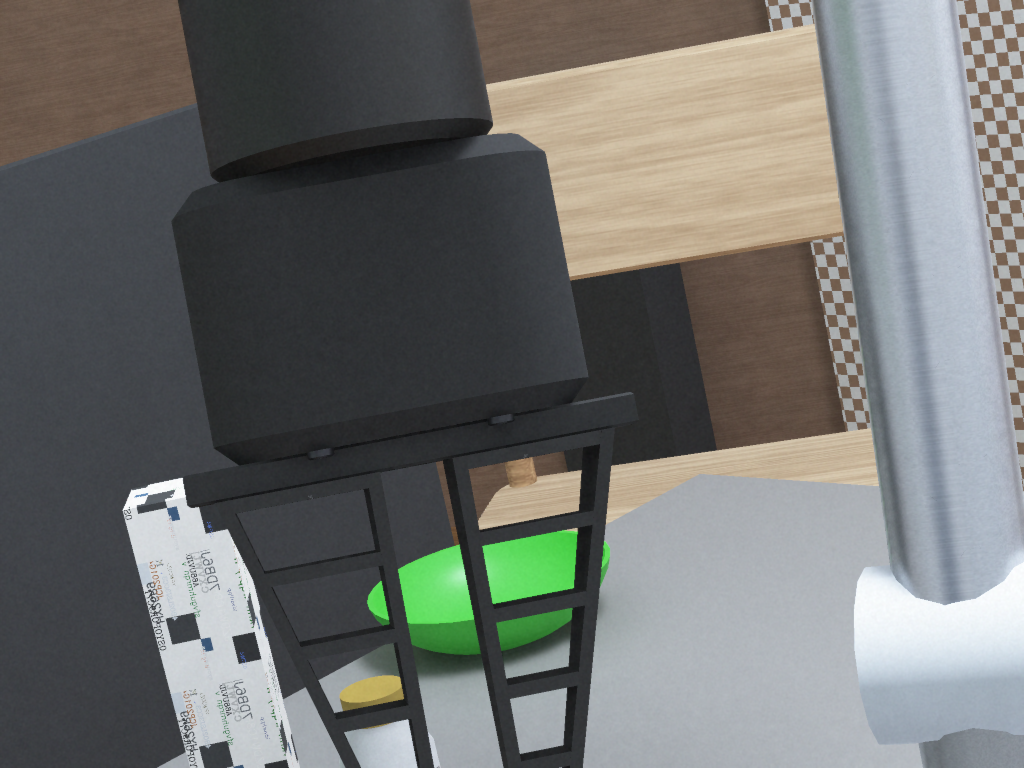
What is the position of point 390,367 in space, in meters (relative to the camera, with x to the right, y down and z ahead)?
(-0.022, -0.003, 0.472)

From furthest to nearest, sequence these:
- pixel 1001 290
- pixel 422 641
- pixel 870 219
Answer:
pixel 1001 290
pixel 422 641
pixel 870 219

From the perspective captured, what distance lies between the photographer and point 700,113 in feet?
7.820

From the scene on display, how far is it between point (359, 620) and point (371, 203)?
142.9 cm

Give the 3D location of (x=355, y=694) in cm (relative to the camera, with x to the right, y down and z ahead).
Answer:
(-7.1, 14.1, 116.4)

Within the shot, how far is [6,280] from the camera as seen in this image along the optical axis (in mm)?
1662

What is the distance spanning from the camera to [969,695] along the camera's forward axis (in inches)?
35.87

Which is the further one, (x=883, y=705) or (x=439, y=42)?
(x=883, y=705)

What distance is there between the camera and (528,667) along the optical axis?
1.442 m

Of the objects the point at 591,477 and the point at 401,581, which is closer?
the point at 591,477

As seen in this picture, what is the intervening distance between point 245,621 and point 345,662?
2.157ft

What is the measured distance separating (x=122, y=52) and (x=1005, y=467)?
3127mm

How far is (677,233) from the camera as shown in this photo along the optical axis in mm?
2420

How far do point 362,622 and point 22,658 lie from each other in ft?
0.969

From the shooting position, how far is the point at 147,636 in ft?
5.737

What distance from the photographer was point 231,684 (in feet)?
4.041

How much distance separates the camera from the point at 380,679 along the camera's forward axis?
46.30 inches
